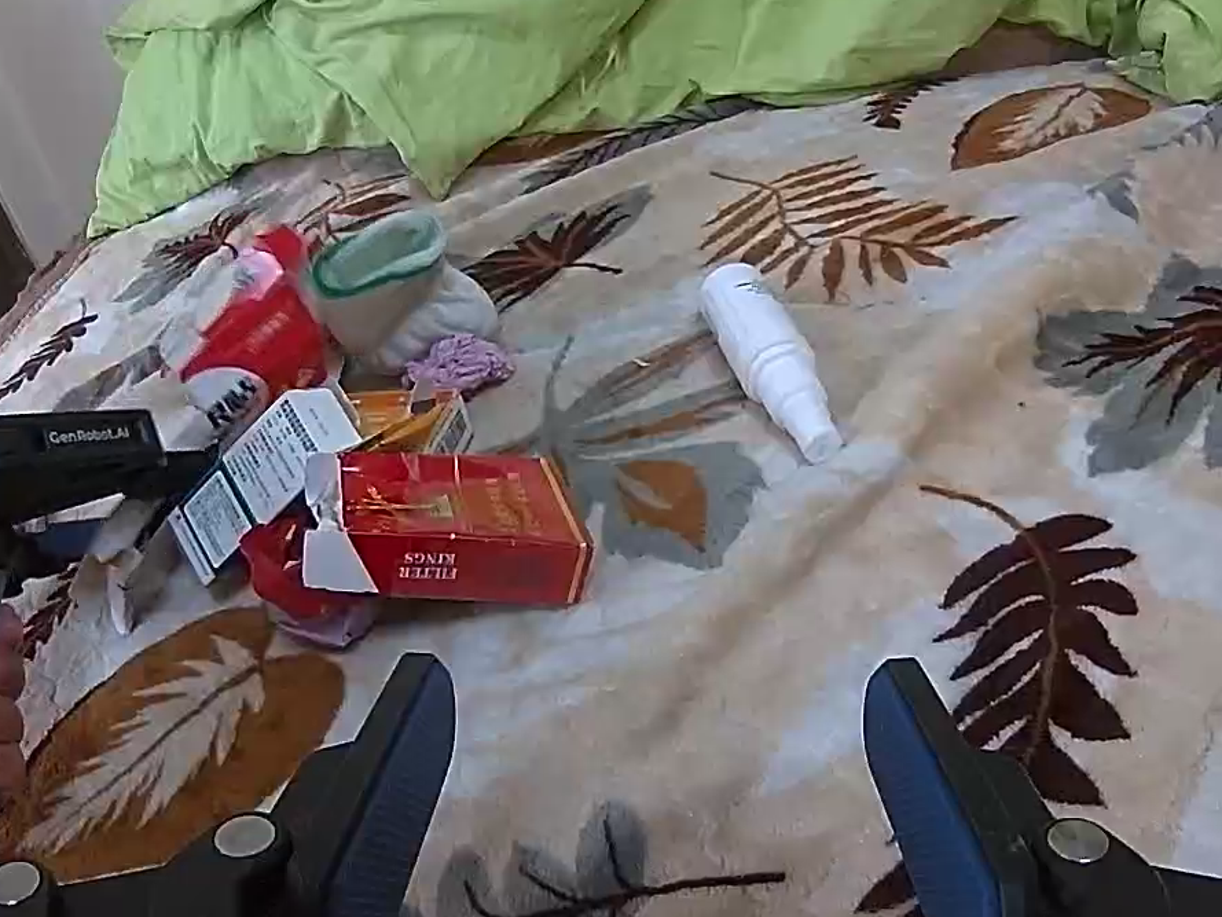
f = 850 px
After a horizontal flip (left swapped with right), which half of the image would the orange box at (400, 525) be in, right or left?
right

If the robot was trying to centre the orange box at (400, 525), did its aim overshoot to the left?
no

